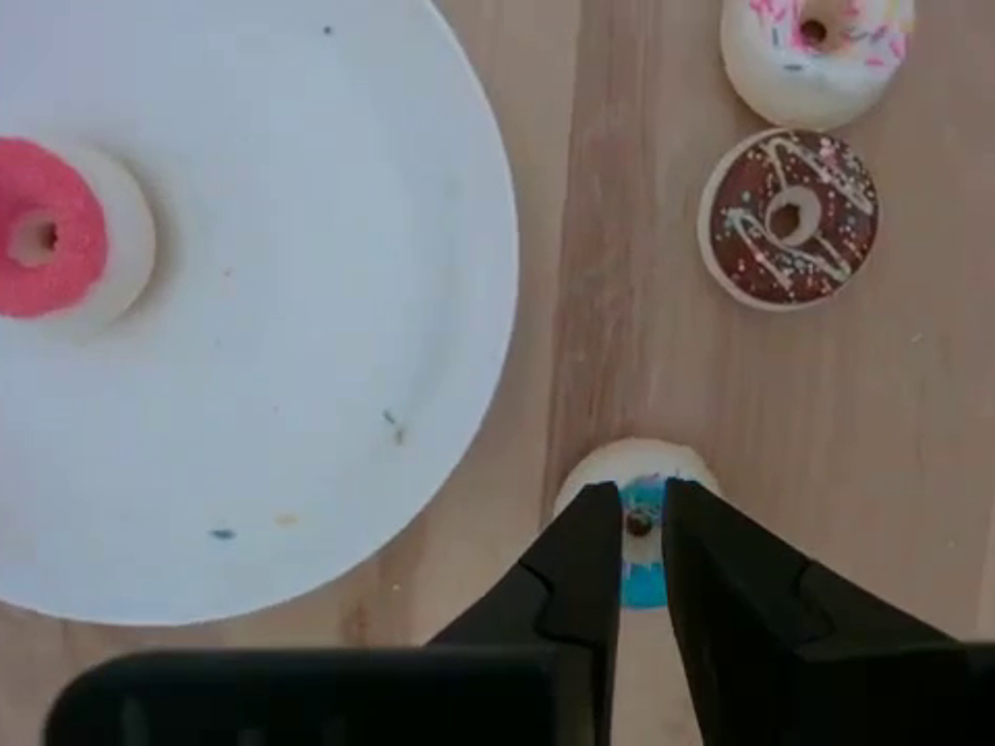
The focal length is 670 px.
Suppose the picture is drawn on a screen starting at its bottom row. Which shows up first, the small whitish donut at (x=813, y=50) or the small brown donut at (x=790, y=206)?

The small brown donut.

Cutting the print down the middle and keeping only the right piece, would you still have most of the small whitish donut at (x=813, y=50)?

Yes.

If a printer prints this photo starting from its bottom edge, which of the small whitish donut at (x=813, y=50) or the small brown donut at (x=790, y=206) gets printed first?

The small brown donut.

